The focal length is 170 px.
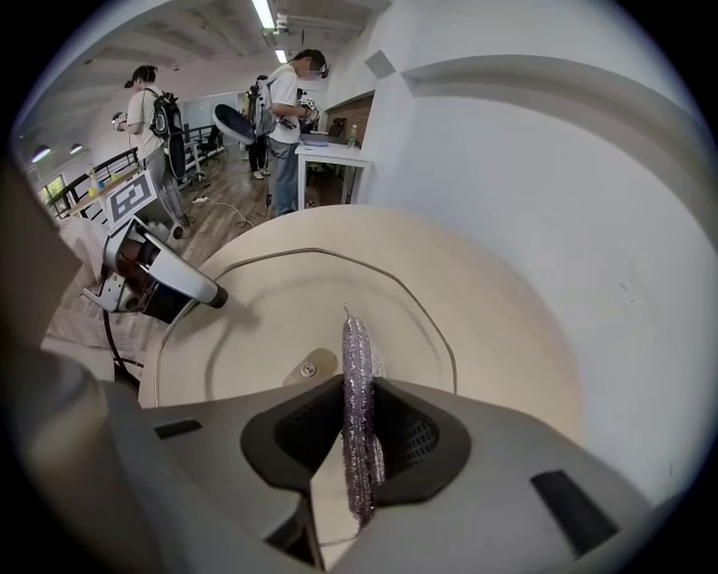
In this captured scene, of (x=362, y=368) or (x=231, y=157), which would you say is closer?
(x=362, y=368)

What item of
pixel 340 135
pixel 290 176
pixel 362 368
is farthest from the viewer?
pixel 340 135

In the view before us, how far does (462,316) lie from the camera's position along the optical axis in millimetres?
292

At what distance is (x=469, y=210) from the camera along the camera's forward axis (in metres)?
0.678

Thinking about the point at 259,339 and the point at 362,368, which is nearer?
the point at 362,368

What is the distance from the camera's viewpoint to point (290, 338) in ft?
0.685

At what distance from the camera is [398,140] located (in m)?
1.095

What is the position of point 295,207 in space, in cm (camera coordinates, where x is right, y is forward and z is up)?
(-64.4, 154.1, 78.9)

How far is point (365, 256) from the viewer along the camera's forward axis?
34.5cm

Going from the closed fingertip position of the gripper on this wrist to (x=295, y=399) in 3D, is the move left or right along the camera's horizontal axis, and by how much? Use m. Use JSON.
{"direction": "left", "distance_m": 0.023}

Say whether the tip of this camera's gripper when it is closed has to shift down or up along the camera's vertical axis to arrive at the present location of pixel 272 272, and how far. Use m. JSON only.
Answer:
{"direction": "up", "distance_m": 0.077}

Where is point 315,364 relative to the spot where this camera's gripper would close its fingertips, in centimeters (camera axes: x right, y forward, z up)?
(-4.6, 8.3, -4.1)

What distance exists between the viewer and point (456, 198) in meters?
0.742

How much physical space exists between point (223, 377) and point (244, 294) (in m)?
0.123

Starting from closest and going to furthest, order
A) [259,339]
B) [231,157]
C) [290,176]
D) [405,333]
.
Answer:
[259,339]
[405,333]
[290,176]
[231,157]

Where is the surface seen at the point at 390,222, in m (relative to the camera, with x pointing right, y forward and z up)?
(0.090, 0.472, 0.188)

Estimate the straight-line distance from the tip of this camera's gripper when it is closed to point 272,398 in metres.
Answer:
0.054

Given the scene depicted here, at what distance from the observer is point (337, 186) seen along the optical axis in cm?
242.1

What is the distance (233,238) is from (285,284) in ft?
4.864

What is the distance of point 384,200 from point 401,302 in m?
1.355

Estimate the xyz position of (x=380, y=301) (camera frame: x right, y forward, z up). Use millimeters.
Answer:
(34, 278, -23)

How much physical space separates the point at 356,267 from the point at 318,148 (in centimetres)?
141.9

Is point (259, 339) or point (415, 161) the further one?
point (415, 161)

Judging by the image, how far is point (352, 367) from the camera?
0.332 ft

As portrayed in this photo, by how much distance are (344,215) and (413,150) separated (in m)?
1.027

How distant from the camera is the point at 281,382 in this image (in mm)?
172

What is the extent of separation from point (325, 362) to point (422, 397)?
6.01 inches
